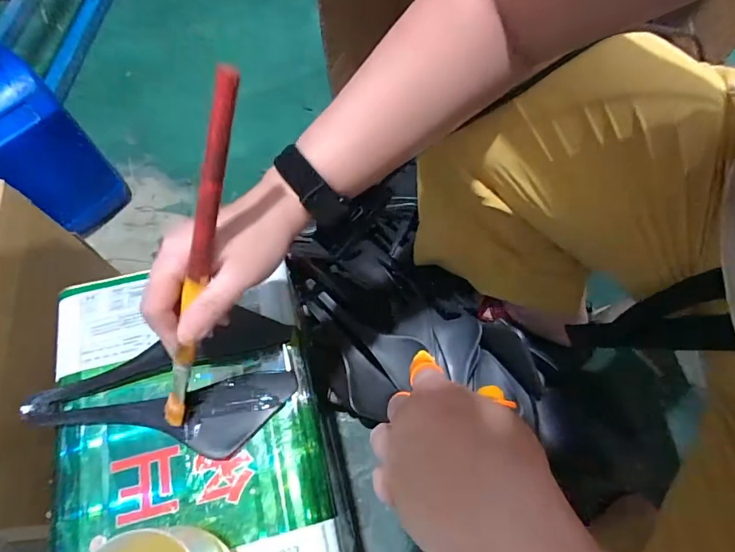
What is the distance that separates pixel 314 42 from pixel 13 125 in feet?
2.00

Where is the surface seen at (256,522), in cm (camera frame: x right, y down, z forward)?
(-9.0, 19.9, 36.0)

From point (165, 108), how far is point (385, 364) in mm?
745

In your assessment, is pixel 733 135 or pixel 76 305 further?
pixel 76 305

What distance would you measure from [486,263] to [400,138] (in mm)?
249

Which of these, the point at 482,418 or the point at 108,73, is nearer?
the point at 482,418

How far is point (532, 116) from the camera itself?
13.65 inches

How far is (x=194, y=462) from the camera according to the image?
1.233 ft

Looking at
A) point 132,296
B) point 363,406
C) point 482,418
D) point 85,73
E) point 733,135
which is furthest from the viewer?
point 85,73

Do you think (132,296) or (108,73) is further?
(108,73)

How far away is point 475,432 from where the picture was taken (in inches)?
7.99

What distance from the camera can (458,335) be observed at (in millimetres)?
594

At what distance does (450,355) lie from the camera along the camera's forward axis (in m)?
0.59

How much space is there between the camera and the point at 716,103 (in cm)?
34.2

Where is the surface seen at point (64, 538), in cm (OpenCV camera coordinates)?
(-24.5, 21.2, 35.9)

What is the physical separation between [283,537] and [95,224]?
23.84 inches

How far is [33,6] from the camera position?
3.325 ft

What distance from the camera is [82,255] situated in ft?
1.96

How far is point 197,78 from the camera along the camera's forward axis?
97.4cm

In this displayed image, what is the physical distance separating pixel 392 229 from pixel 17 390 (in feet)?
1.58

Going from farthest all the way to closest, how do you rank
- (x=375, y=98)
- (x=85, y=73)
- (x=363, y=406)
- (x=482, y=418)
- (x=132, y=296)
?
(x=85, y=73) → (x=363, y=406) → (x=132, y=296) → (x=375, y=98) → (x=482, y=418)

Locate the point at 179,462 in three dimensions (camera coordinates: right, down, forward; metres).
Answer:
(-0.159, 0.158, 0.377)

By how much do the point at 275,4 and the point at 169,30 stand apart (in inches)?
9.68
